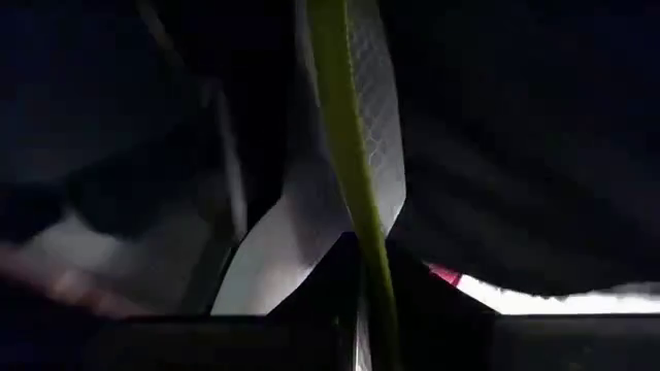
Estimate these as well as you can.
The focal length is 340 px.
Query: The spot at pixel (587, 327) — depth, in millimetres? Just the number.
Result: 35
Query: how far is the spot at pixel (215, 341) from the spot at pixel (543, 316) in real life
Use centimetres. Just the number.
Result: 3.5
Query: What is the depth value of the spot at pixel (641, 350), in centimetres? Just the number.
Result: 3.6
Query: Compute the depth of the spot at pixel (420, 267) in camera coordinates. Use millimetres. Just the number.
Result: 77
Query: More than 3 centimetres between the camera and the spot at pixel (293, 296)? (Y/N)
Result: Y.
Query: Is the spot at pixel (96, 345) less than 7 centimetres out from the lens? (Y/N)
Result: Y.
